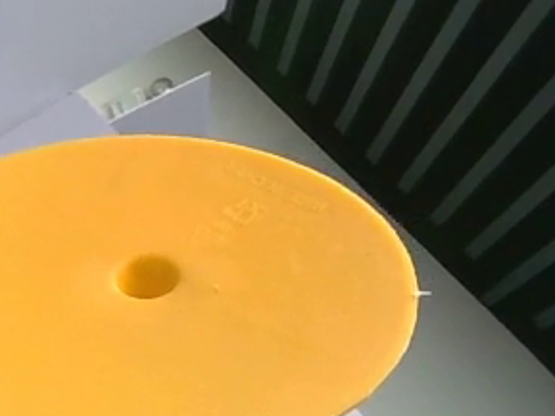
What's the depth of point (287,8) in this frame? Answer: roughly 2.59 m
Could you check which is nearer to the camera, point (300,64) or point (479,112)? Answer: point (479,112)
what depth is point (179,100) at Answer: roughly 1.34 m
